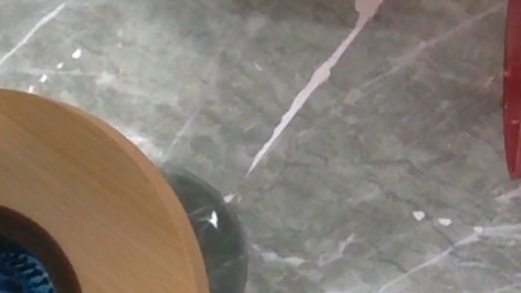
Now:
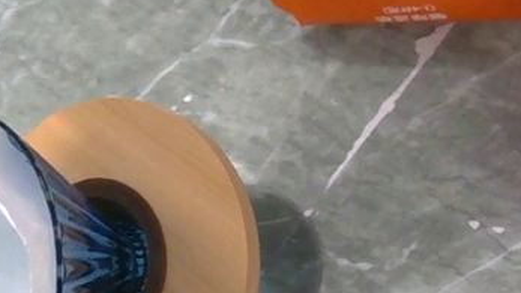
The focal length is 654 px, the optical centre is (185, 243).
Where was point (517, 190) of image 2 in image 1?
[467, 177]
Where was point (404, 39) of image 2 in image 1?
out of view
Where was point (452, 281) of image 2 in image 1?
[394, 279]
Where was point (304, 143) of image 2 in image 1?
[222, 115]
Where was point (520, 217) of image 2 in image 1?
[469, 208]
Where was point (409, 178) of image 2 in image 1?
[346, 160]
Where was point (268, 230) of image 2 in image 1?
hidden
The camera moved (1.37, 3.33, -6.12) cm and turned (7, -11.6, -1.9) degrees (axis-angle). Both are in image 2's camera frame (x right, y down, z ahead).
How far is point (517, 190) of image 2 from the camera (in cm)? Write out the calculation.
Match in image 1: (467, 177)
Lens distortion: small
With the camera's turn undone = (467, 177) rotated by (-7, 11.6, 1.9) degrees = (641, 267)
Disparity in x = 641 - 517 = 124 px
Pixels from centre = 641 - 185 = 456 px
Depth = (focal length * move right - pixels from centre * move ahead) / disparity = (654 * 1.37 - 456 * (-6.12)) / 124 = (895.98 - (-2790.72)) / 124 = 3686.7 / 124 = 29.7 cm
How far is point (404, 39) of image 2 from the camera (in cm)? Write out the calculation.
Match in image 1: out of view, so can't triangulate
Depth by eye ≈ 32.8 cm
